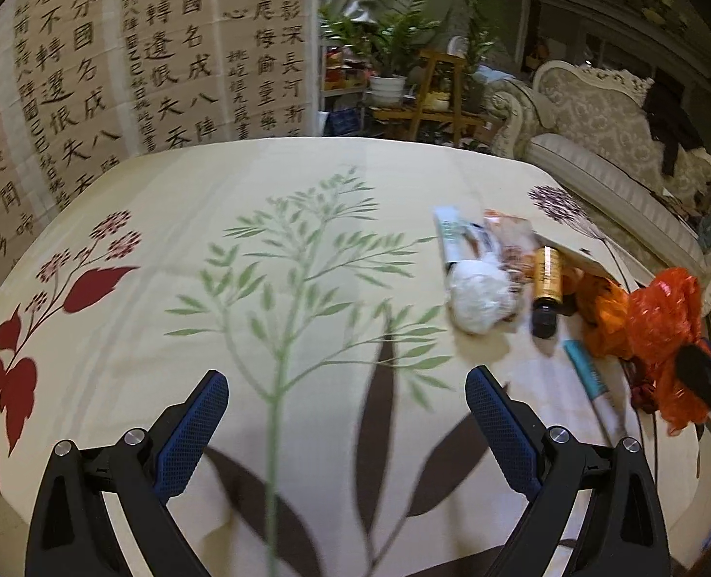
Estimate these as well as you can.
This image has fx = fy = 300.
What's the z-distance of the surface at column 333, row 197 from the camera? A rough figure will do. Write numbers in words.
twenty-eight centimetres
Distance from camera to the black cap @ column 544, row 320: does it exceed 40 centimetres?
nope
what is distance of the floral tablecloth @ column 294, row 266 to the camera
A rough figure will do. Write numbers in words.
twenty-one centimetres
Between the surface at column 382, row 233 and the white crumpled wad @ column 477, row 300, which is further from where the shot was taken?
the surface at column 382, row 233
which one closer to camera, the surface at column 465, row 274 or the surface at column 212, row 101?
the surface at column 465, row 274
